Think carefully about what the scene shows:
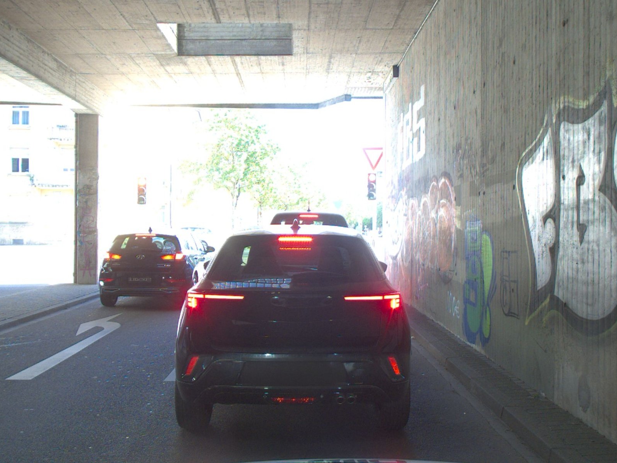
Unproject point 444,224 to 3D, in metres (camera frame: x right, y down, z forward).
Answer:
(2.08, -0.10, 9.46)

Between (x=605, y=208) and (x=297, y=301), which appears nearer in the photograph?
(x=297, y=301)

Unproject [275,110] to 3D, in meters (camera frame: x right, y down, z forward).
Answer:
(-0.92, -3.29, 17.70)

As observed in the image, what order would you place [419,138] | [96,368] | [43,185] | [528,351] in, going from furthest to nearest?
[43,185]
[419,138]
[96,368]
[528,351]

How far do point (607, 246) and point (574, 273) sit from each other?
21.9 inches

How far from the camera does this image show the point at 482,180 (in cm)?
742

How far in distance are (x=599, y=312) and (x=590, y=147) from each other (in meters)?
1.19

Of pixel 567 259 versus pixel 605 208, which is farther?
pixel 567 259

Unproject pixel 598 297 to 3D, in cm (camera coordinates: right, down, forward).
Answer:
(216, 47, 458)

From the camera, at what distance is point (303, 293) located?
14.2 feet

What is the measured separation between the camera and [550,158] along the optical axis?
216 inches

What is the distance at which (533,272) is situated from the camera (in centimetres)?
587

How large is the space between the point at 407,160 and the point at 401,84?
183 centimetres

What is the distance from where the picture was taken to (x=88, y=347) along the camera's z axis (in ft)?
26.0

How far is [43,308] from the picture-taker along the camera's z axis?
11.0 m

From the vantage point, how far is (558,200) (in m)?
5.28

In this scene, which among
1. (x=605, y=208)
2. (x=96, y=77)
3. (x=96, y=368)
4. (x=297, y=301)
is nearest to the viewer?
(x=297, y=301)

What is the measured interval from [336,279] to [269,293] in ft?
1.62

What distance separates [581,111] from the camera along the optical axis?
487cm

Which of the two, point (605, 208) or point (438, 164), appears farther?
point (438, 164)

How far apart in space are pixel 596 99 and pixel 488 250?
2908 mm

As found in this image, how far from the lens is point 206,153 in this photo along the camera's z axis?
6011 cm

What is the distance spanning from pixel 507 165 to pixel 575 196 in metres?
1.67
